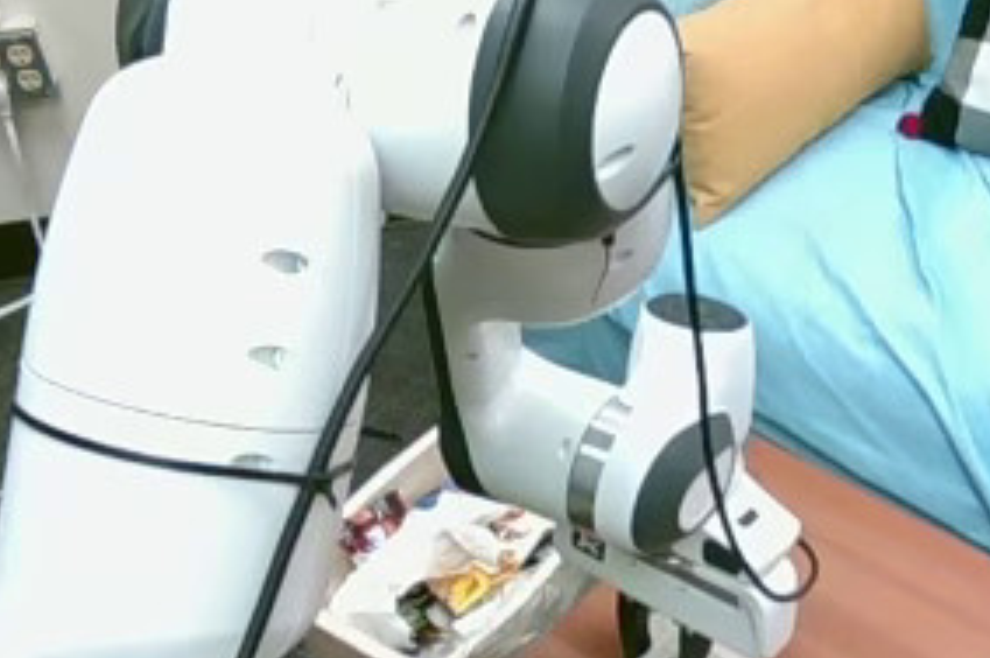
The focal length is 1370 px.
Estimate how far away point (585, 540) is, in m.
1.053
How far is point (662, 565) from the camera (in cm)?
101.2
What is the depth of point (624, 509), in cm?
83.8
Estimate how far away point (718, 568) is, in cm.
96.2
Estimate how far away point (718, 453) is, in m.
0.844
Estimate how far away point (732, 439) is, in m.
0.862
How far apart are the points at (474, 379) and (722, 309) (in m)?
0.180
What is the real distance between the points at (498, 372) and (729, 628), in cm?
29.4
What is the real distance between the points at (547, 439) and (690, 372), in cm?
10.0
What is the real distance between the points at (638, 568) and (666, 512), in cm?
20.3
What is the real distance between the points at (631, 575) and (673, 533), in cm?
19.8
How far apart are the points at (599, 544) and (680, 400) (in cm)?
22.5
